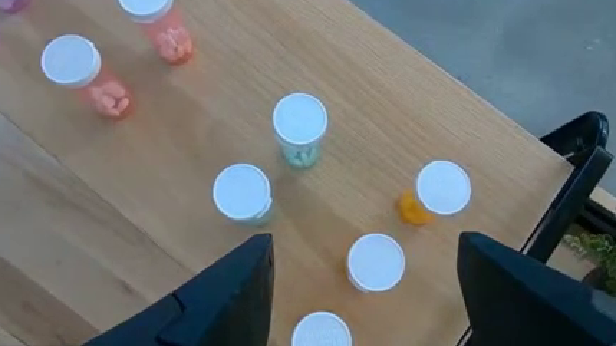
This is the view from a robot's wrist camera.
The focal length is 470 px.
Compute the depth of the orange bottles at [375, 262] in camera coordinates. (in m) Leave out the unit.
0.212
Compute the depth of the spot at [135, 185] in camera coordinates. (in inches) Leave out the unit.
11.0
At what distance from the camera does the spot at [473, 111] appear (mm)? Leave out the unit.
291
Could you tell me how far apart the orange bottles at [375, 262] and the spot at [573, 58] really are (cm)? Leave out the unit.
148.1
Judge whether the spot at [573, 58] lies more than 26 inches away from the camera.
yes
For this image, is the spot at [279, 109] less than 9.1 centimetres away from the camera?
no
